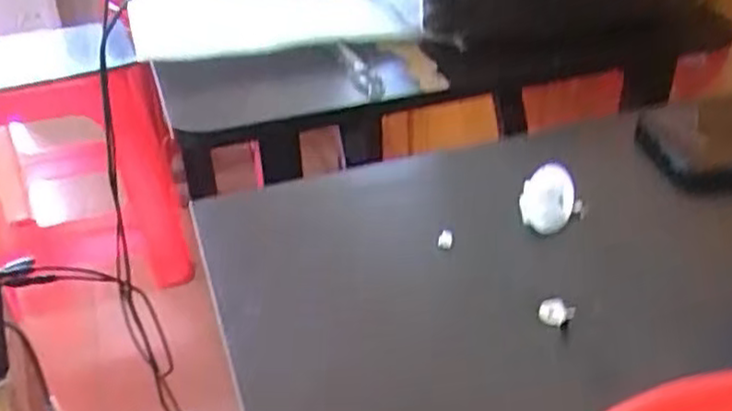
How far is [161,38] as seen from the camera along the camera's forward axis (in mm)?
1004

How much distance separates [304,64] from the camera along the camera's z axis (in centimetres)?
57.0

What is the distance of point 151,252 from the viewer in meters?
1.394

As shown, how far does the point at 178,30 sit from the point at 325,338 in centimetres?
54.6

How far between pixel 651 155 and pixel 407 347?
0.753 ft

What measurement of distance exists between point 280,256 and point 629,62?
36.6 centimetres

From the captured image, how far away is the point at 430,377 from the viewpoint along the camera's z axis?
1.895ft

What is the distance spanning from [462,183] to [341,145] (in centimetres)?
13.9

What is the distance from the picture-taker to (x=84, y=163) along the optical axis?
1542mm

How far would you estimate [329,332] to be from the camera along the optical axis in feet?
1.881

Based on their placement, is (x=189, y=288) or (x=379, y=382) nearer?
(x=379, y=382)

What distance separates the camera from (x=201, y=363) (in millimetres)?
1489

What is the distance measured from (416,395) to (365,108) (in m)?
0.235

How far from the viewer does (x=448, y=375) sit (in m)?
0.580

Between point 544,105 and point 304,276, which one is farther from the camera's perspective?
point 544,105

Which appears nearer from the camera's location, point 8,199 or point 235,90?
point 235,90

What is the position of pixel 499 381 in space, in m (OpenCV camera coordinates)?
(0.106, 0.139, 0.575)

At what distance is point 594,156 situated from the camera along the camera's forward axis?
483 mm

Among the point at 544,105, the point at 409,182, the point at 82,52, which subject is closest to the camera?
the point at 409,182

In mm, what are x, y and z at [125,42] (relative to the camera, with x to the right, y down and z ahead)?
(-385, -261, 1161)

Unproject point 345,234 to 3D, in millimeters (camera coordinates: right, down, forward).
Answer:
(-14, 20, 494)

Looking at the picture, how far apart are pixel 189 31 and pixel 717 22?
2.014ft

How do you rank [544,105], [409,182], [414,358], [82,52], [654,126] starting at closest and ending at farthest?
[409,182] < [654,126] < [414,358] < [544,105] < [82,52]
